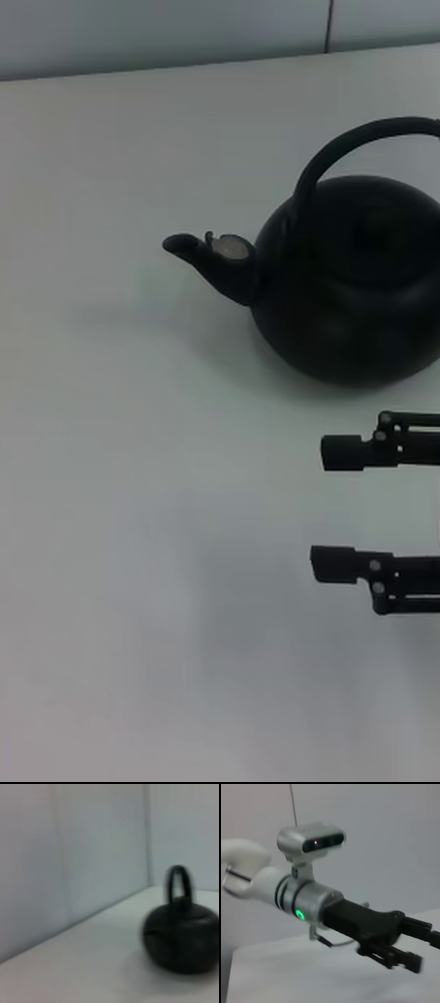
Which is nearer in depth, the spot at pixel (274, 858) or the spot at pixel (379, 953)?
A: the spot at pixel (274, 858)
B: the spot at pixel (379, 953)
B: the spot at pixel (379, 953)

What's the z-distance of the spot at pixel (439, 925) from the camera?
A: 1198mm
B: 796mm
B: 796mm

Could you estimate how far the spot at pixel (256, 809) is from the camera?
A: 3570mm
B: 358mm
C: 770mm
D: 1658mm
C: 770mm

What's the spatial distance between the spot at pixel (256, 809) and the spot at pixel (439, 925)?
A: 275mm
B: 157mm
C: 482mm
C: 482mm

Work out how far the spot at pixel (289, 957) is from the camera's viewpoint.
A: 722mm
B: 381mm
A: 722mm

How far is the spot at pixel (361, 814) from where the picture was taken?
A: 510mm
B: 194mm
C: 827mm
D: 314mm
C: 827mm

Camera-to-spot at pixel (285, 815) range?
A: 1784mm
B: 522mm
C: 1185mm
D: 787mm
D: 787mm

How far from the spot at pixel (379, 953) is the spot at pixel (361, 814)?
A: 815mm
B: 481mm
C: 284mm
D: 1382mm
B: 481mm

